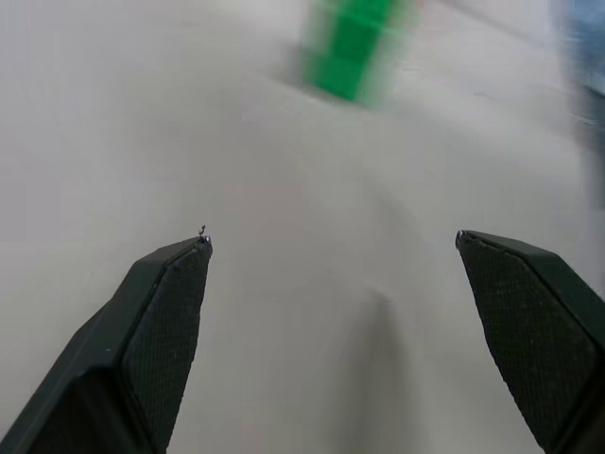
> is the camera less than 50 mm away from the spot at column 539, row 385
no
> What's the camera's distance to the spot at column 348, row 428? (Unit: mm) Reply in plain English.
The estimated depth of the spot at column 348, row 428 from the camera is 103 mm.
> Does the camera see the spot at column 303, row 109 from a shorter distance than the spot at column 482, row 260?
no
